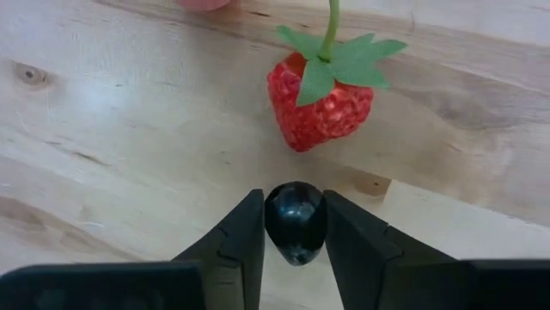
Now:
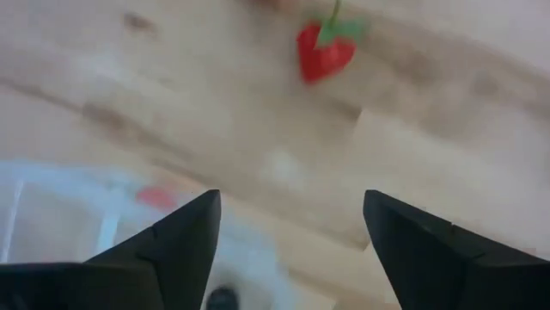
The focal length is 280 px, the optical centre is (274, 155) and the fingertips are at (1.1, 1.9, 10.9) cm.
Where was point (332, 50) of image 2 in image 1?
[329, 106]
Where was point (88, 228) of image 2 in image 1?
out of view
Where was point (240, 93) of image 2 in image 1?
[197, 167]
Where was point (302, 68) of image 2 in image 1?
[283, 130]
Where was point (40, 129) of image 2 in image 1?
out of view
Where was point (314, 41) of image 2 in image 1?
[295, 93]
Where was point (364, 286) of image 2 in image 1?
out of view
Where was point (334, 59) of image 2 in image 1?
[336, 119]
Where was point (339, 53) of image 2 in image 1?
[344, 110]
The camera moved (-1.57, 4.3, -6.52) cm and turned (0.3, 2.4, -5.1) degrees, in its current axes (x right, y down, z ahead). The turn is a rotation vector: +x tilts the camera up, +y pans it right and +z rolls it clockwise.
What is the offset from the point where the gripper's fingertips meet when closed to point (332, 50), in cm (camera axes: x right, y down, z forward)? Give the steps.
Match in image 1: (329, 106)
Lens distortion: small
Without the rotation = (329, 106) rotated by (-0.3, -2.4, 5.1) degrees = (321, 112)
Disparity in y = 112 − 50 = 62 px
Pixels from centre = 112 − 155 = -43 px
Depth = (focal length × move down − pixels from centre × move ahead) ÷ disparity = (280 × 4.3 − (-43) × (-6.52)) ÷ 62 = (1204 − 280.36) ÷ 62 = 923.64 ÷ 62 = 14.9 cm
Right of the camera = (x − centre x) × depth ÷ focal length = (332 − 274) × 14.9 ÷ 280 = 3.1 cm
Down from the camera = (y − centre y) × depth ÷ focal length = (50 − 155) × 14.9 ÷ 280 = -5.6 cm
From the fingertips = (right, down, depth) − fingertips = (3.1, -5.6, 14.9) − (1.1, 1.9, 10.9) = (2.0, -7.5, 4.0) cm
Is that point where the fingertips would close? no
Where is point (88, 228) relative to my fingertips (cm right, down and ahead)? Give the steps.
Match in image 1: out of view, so can't triangulate
Depth by eye ≈ 21.3 cm
Right of the camera ≈ -14.4 cm
Down from the camera ≈ 5.6 cm
From the fingertips = (right, down, depth) − fingertips = (-14.4, 5.6, 21.3) − (1.1, 1.9, 10.9) = (-15.5, 3.7, 10.4) cm
Is that point where the fingertips would close? no
